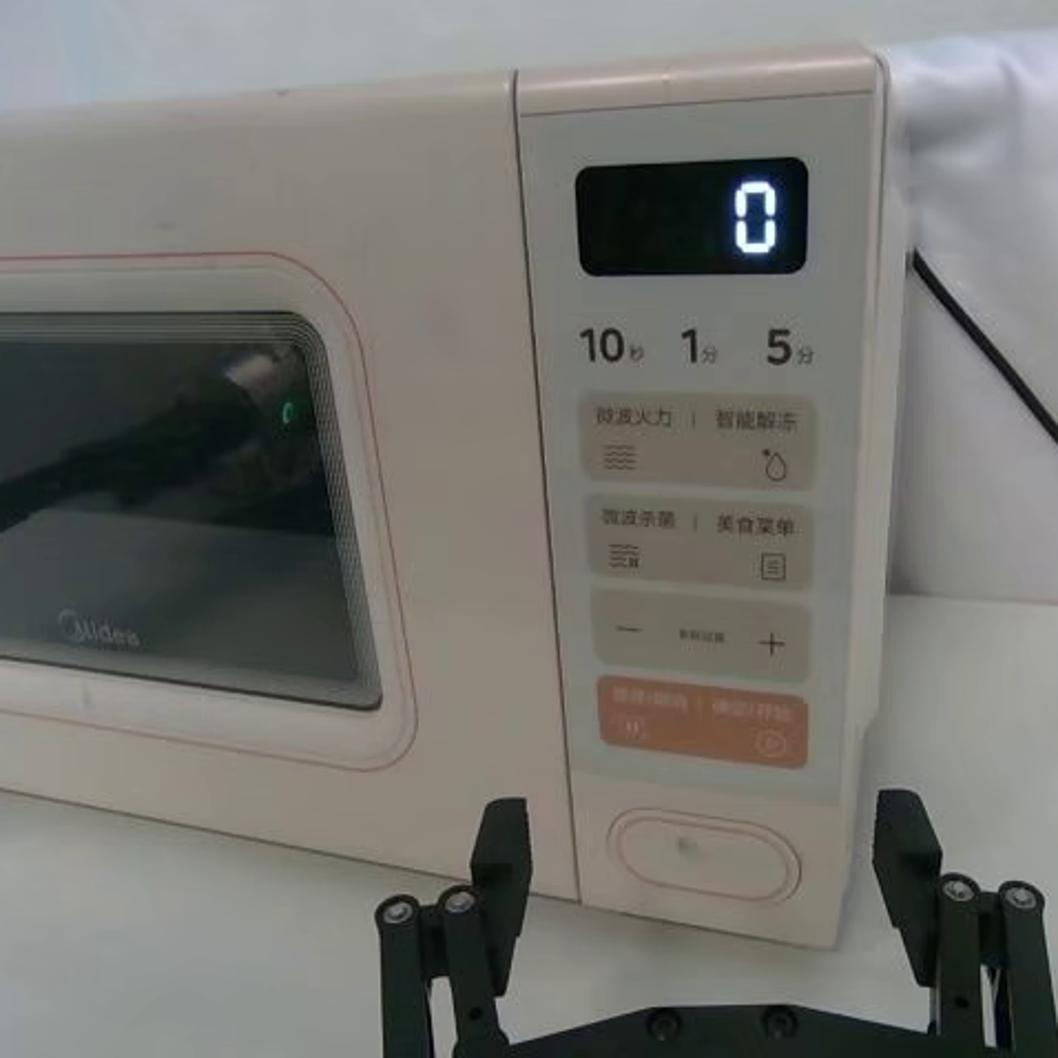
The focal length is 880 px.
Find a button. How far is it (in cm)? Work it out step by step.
Position in the image: (693, 853)
Opposite edges: (609, 840), (797, 870)
Size in pixels = sqrt((797 - 609)**2 + (870 - 840)**2) = 190 px
Physical size ~ 5.6 cm
Depth = focal length * physical size / size in pixels = 880 * 5.6 / 190 = 25.9 cm
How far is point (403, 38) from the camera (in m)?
0.59
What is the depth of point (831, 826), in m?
0.24
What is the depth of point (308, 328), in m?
0.23
